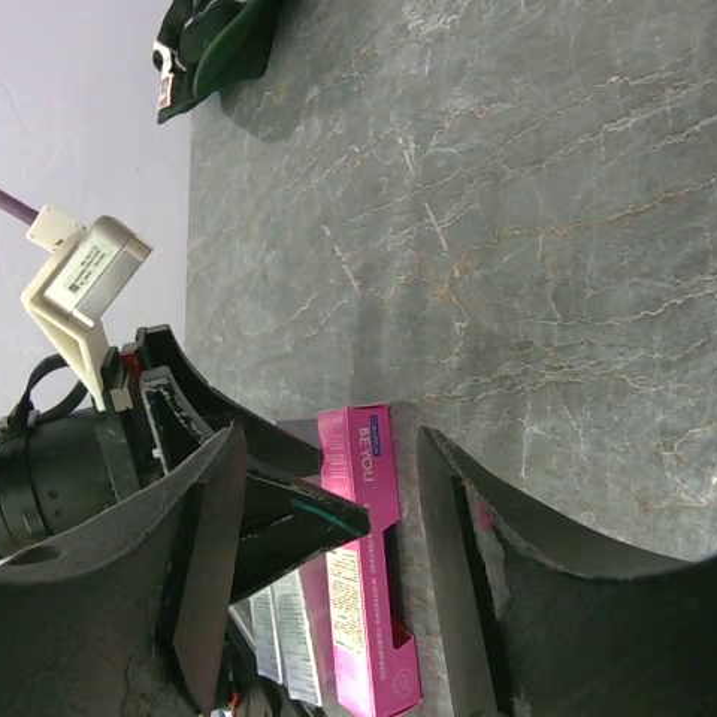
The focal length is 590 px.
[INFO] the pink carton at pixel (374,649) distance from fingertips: 198 millimeters
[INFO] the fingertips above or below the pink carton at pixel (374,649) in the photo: above
